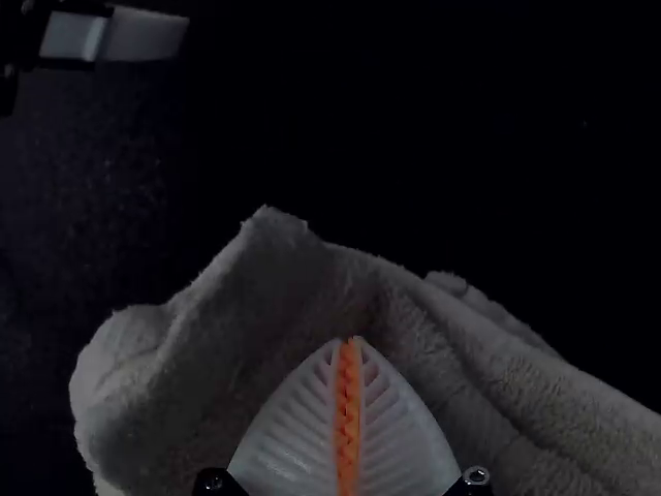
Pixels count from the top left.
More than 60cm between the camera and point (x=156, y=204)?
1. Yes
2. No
2
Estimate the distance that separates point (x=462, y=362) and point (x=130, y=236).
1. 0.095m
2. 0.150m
2
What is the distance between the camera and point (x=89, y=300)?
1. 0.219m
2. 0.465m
1
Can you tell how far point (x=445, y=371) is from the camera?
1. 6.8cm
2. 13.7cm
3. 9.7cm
2
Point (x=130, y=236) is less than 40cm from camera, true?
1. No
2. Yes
2
